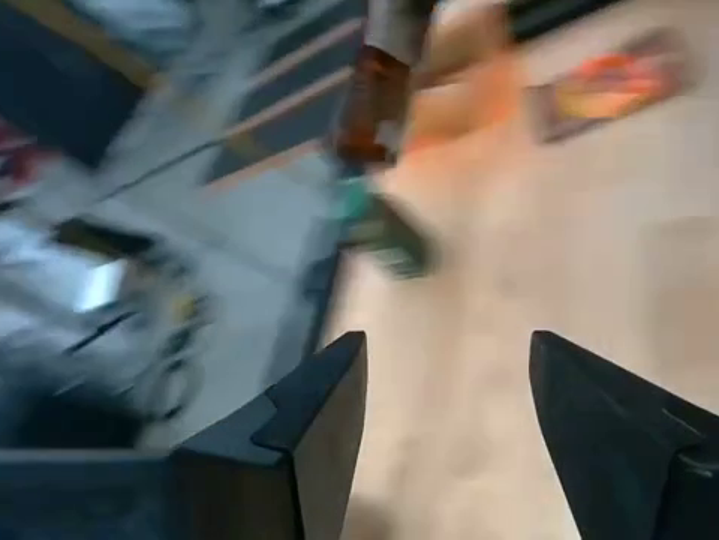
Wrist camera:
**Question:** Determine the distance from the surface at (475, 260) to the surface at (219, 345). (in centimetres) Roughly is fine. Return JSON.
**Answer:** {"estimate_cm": 201}

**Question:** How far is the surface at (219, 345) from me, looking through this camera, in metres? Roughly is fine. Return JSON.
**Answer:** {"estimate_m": 2.27}

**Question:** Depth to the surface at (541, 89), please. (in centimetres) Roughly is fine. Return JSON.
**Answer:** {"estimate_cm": 48}

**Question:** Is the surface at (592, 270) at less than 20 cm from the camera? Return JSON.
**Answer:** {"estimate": false}

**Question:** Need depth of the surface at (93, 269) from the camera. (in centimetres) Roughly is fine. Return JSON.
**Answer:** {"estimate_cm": 324}

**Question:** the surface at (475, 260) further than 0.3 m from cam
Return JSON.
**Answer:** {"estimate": true}

